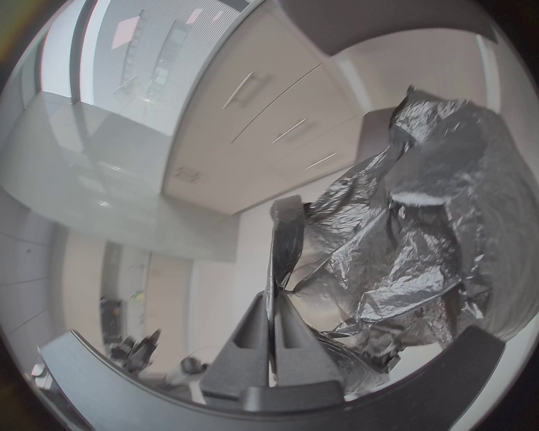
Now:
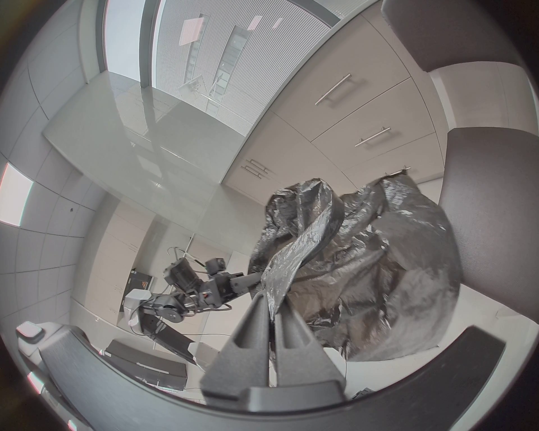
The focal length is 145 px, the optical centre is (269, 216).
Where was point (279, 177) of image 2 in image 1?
[213, 179]
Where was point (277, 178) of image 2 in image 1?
[212, 181]
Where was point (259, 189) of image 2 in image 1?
[197, 193]
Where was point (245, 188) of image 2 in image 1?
[186, 194]
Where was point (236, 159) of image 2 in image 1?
[168, 168]
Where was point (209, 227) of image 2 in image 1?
[158, 240]
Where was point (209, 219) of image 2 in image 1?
[156, 232]
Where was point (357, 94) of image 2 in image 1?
[265, 91]
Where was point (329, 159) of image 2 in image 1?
[254, 156]
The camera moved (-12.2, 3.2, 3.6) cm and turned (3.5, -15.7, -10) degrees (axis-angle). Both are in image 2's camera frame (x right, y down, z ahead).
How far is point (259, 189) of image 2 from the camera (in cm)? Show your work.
Match in image 1: (197, 193)
Lens distortion: too large to triangulate
Depth by eye ≈ 107.9 cm
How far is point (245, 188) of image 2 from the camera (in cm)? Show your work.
Match in image 1: (186, 194)
Lens distortion: too large to triangulate
Depth by eye ≈ 114.1 cm
